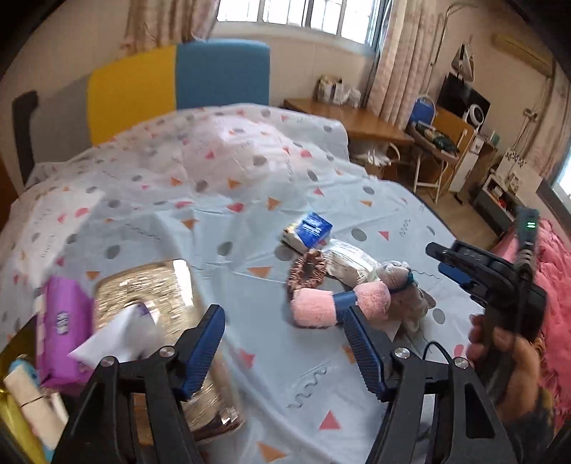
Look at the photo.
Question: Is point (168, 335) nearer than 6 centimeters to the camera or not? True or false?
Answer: false

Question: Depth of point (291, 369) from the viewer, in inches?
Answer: 9.3 inches

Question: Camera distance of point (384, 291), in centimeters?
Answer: 25.3 centimeters

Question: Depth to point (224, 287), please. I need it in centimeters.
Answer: 29.7 centimeters

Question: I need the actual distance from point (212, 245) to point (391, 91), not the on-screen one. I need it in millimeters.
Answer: 1368 millimeters

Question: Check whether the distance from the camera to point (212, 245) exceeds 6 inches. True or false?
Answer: true

